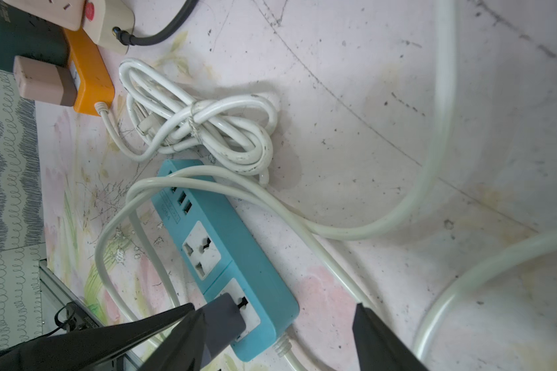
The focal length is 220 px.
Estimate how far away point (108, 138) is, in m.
0.308
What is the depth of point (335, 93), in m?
0.142
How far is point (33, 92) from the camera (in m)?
0.250
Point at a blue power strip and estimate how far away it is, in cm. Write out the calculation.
Location: (214, 242)
Opposite edges: (189, 189), (274, 342)
Apparent size = √((274 − 189)² + (342 − 189)²) = 175 px
True size ≈ 12.1 cm
Distance from the camera = focal length × true size ÷ apparent size = 220 × 12.1 ÷ 175 = 15.2 cm
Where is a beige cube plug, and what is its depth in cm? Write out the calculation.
Location: (44, 80)
Opposite edges: (39, 100), (49, 63)
Apparent size = √((49 − 39)² + (100 − 63)²) = 38 px
True size ≈ 4.4 cm
Distance from the camera = focal length × true size ÷ apparent size = 220 × 4.4 ÷ 38 = 25.5 cm
